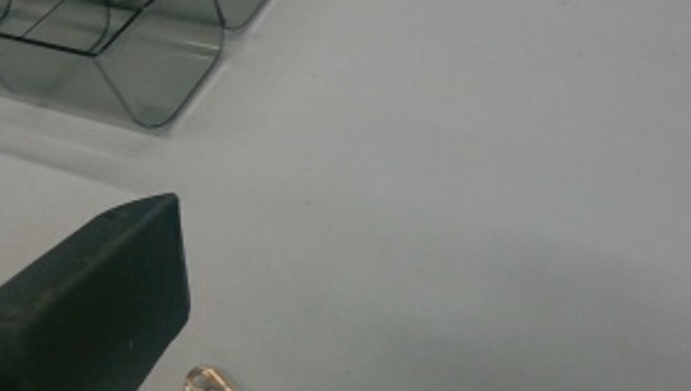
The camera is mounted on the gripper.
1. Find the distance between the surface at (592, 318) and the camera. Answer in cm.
Roughly 14.9 cm.
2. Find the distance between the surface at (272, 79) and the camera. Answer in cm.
Roughly 22.4 cm.
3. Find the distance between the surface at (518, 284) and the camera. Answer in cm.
Roughly 15.8 cm.
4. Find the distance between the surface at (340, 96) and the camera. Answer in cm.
Roughly 21.4 cm.
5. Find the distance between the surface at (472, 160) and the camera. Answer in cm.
Roughly 18.8 cm.
